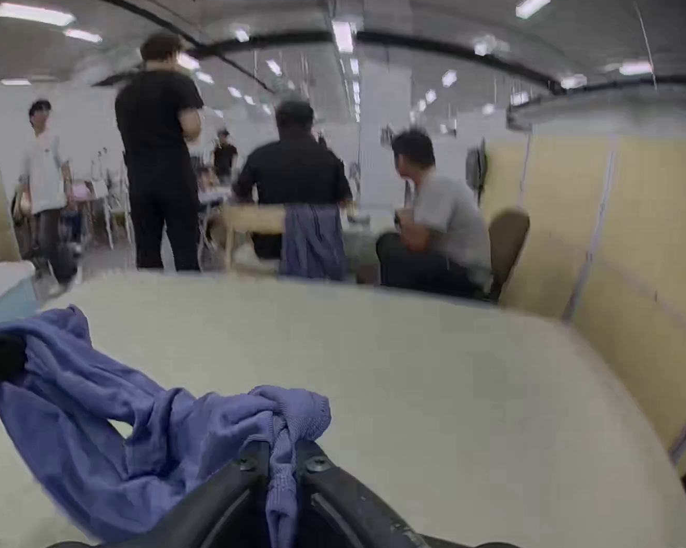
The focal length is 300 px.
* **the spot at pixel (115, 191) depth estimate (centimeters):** 294.4
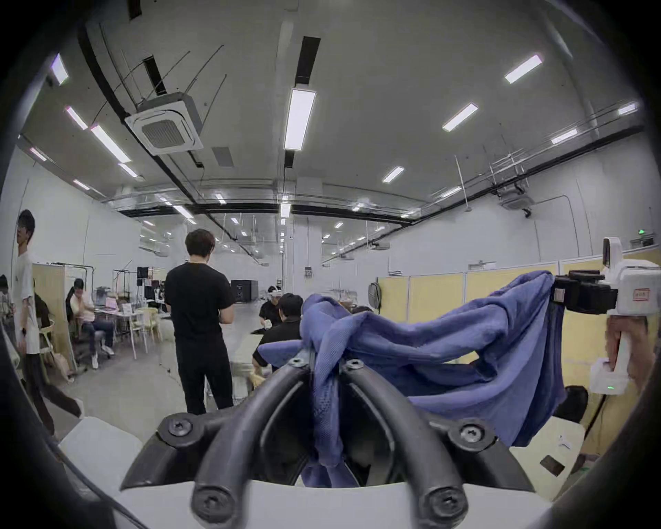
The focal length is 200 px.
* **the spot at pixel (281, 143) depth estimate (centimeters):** 472.5
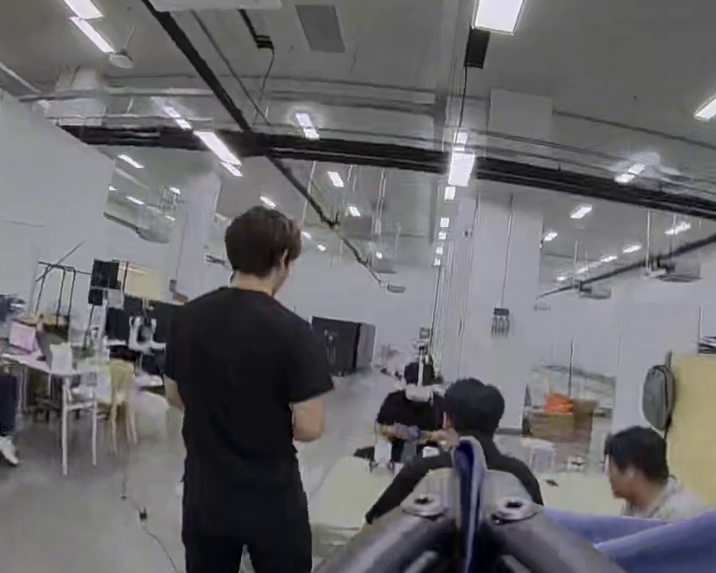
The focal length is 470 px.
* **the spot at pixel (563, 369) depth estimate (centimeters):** 707.4
